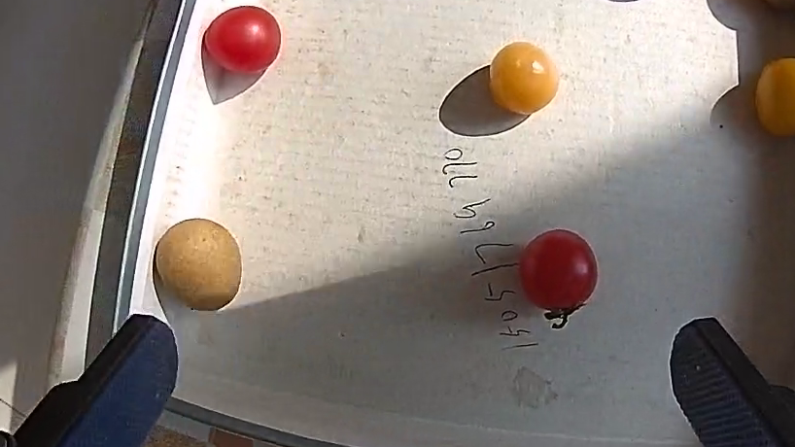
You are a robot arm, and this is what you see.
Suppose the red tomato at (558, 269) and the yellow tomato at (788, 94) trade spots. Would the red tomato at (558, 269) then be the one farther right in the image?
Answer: yes
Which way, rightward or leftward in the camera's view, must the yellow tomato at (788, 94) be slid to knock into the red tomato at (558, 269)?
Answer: leftward
